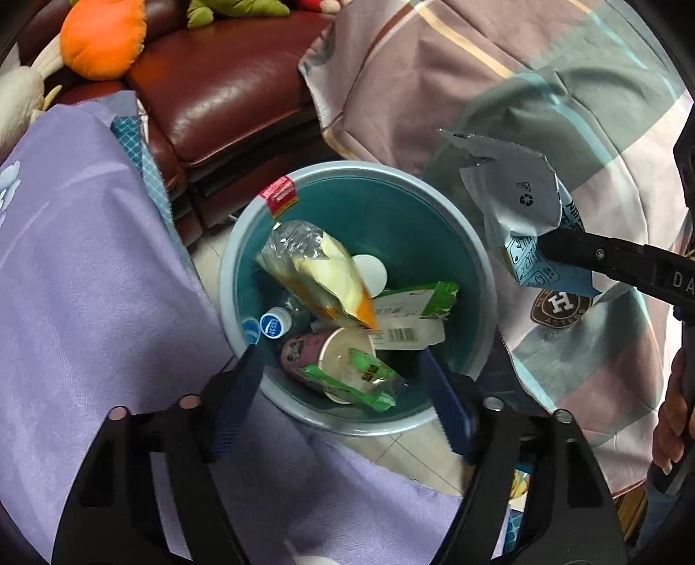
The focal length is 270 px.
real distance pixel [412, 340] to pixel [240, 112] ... 15.1 inches.
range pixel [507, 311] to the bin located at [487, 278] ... 2.4 inches.
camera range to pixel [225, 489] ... 3.3 inches.
